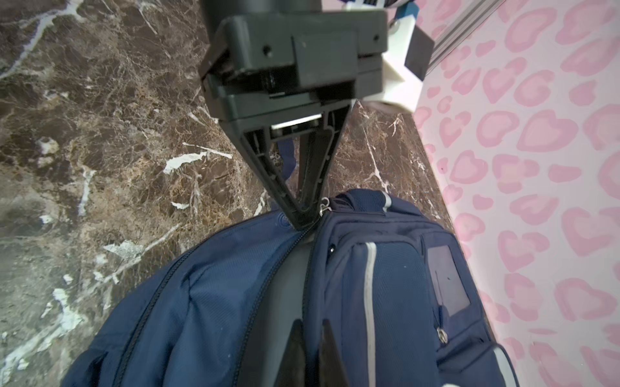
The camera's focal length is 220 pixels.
Q1. Give me the fingertip distance to the bag @ (211,344). In m, please.
A1. about 0.075 m

